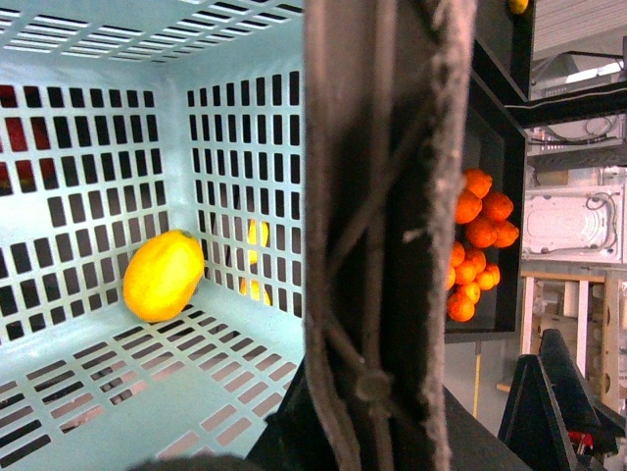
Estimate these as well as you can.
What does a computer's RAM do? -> It temporarily holds the data and programs the computer is currently using.
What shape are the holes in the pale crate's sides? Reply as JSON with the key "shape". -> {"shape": "rounded rectangle"}
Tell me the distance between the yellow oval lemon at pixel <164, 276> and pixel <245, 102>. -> 0.146 metres
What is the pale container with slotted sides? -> A plastic crate
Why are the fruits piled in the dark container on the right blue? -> They aren't blue; the fruits piled in the dark container are orange.
